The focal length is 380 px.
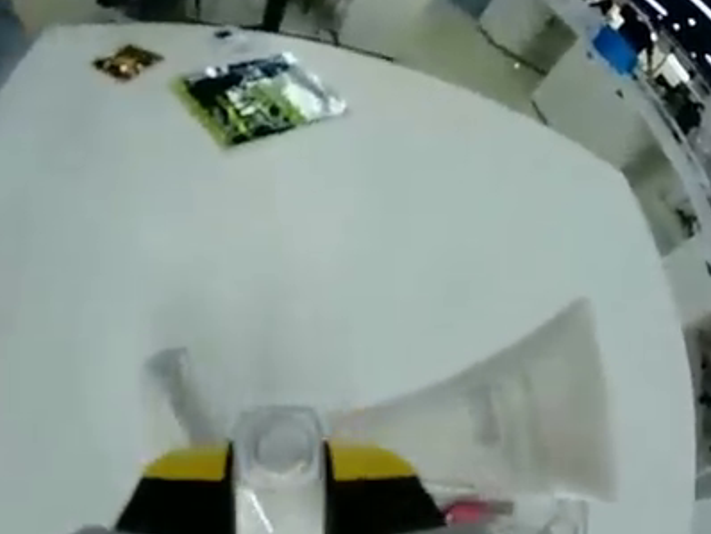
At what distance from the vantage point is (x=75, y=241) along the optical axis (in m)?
0.213

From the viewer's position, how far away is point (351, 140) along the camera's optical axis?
364mm

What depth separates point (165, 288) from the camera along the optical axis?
228mm

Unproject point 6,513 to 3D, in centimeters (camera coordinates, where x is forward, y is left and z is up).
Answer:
(11.4, 20.7, -15.9)

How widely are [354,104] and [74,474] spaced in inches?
16.91

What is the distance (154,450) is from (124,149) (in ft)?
0.793

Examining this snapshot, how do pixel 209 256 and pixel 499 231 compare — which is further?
pixel 499 231

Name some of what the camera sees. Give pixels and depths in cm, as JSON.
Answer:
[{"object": "small dark square packet", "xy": [129, 61], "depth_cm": 30.6}]

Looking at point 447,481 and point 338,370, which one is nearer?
point 447,481

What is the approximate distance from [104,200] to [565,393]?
0.992 feet

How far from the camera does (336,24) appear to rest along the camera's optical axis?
1.693 metres

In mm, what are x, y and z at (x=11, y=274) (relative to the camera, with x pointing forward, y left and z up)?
(181, 240, -4)

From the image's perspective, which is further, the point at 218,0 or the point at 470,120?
the point at 218,0

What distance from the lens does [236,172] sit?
0.963 ft

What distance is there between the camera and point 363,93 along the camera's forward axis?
414 mm

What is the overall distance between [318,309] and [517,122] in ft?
1.637

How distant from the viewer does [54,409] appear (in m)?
0.163

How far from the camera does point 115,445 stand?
0.565 feet
